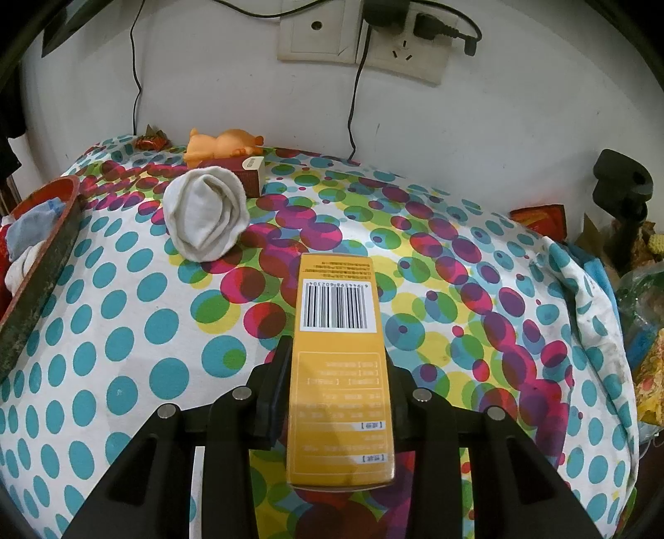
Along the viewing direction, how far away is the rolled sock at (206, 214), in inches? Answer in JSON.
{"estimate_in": 5}
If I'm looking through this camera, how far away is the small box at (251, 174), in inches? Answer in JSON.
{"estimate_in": 8}
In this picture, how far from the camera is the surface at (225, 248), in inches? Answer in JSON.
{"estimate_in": 6}
